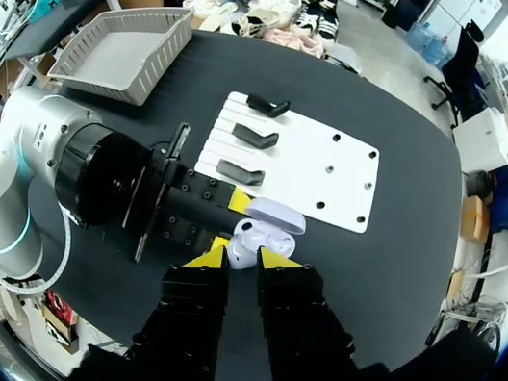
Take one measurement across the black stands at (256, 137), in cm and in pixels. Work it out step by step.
Actual span ≈ 6.8 cm
Endpoints: (231, 131), (276, 143)
Span in pixels = sqrt((276 - 231)^2 + (143 - 131)^2) = 47 px
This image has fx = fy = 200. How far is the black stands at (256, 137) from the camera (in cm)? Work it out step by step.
Distance = focal length * actual span / span in pixels = 200 * 6.8 / 47 = 28.9 cm
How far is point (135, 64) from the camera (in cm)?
37.3
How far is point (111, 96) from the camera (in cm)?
33.8
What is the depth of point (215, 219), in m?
0.296
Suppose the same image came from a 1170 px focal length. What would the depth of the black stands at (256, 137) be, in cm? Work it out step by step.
Distance = focal length * actual span / span in pixels = 1170 * 6.8 / 47 = 169.3 cm
